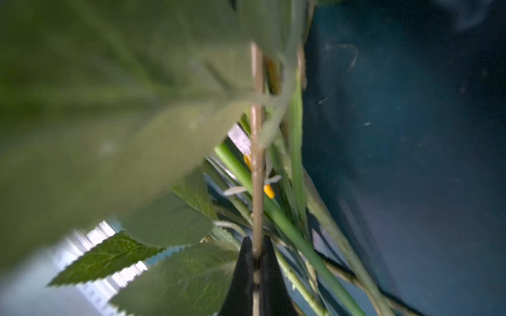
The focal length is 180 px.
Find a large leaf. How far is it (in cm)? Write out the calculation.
Pixel: (118, 251)
Edge pixels: (96, 245), (109, 274)
Apparent span = √((109 − 96)² + (274 − 245)²) = 32 px
Real span ≈ 1.5 cm
Depth = focal length × real span ÷ apparent span = 180 × 1.5 ÷ 32 = 8.4 cm
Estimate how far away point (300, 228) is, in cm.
9.9
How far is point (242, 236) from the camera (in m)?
0.123
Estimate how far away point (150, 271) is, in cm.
8.0
